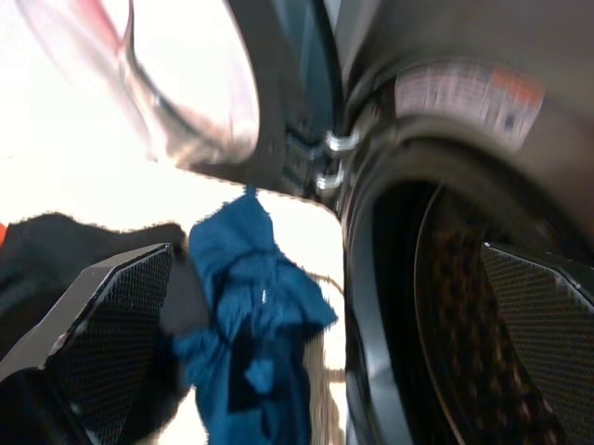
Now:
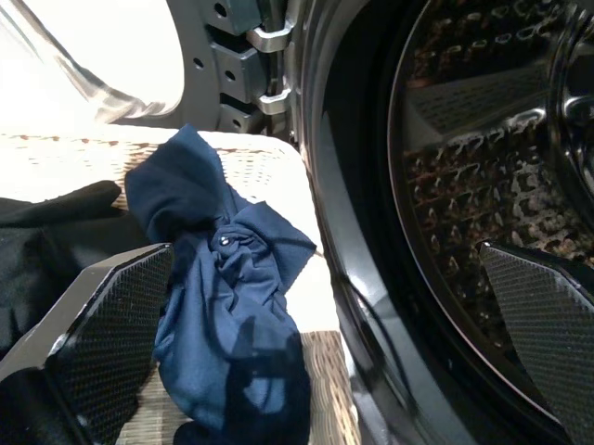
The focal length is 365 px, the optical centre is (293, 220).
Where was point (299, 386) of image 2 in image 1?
[302, 432]
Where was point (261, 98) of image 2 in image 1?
[317, 180]
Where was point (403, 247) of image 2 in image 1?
[412, 324]
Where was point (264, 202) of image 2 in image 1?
[302, 268]
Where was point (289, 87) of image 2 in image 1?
[343, 176]
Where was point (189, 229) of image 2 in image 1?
[237, 280]
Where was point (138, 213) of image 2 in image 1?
[199, 260]
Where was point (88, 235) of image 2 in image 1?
hidden
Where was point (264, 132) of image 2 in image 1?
[313, 201]
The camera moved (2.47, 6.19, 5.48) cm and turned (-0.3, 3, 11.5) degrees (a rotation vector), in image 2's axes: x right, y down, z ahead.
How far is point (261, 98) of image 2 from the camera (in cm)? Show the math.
In image 1: (317, 180)
Lens distortion: small
Without the rotation = (317, 180) rotated by (0.3, -3, -11.5) degrees = (289, 176)
Disparity in y = 176 - 98 = 78 px
Pixels from centre = 176 - 220 = -44 px
Depth = (focal length × move down - pixels from centre × move ahead) / disparity = (365 × 6.19 - (-44) × 5.48) / 78 = (2259.35 - (-241.12)) / 78 = 2500.47 / 78 = 32.1 cm
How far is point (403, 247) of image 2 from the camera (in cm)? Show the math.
In image 1: (412, 324)
Lens distortion: small
Without the rotation = (412, 324) rotated by (0.3, -3, -11.5) degrees = (409, 297)
Disparity in y = 297 - 247 = 50 px
Pixels from centre = 297 - 220 = 77 px
Depth = (focal length × move down - pixels from centre × move ahead) / disparity = (365 × 6.19 - 77 × 5.48) / 50 = (2259.35 - 421.96) / 50 = 1837.39 / 50 = 36.7 cm
